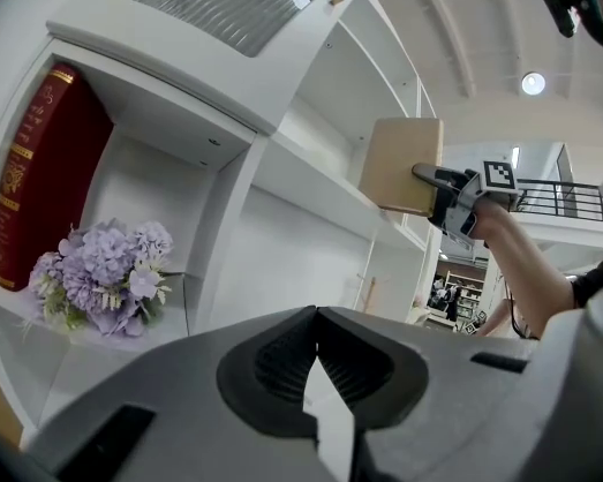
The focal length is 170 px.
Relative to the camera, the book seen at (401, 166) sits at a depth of 304 mm.
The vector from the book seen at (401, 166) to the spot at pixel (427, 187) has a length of 69 mm.
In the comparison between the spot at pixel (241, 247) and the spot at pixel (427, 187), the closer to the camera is the spot at pixel (427, 187).
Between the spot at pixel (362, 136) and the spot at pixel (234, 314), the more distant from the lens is the spot at pixel (362, 136).
